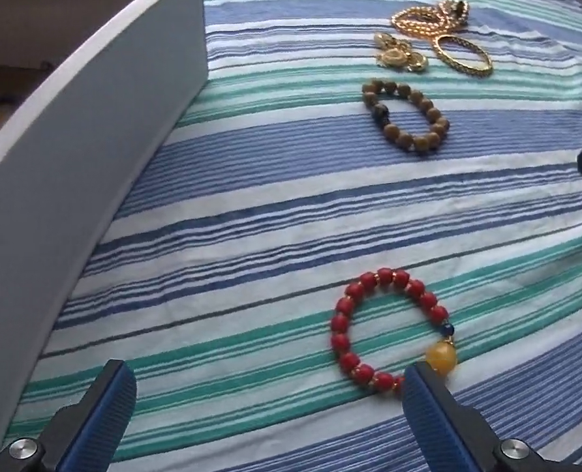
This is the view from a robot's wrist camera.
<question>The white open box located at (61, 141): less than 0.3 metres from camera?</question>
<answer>yes</answer>
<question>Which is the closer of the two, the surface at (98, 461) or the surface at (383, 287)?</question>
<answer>the surface at (98, 461)</answer>
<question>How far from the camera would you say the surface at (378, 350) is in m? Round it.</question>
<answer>0.20 metres</answer>
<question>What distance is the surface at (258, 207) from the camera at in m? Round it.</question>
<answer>0.24 metres</answer>
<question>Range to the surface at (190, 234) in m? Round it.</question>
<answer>0.23 metres</answer>
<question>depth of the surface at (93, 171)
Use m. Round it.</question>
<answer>0.19 metres</answer>
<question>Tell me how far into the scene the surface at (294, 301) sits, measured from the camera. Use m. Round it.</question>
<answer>0.21 metres</answer>
